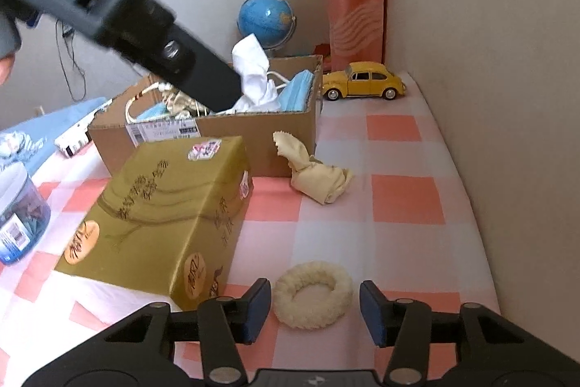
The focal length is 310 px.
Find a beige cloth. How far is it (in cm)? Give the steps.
Pixel: (323, 182)
Endpoints: (277, 152), (343, 192)
Size in pixels = √((343 − 277)² + (192 − 152)²) = 77 px
Actual size ≈ 5.7 cm
Distance = focal length × actual size / size in pixels = 310 × 5.7 / 77 = 22.9 cm
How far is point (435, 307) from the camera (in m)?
0.170
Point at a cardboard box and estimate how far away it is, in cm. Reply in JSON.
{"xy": [159, 235], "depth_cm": 14.3}
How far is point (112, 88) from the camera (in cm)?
122.9
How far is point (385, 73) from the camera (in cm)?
35.5
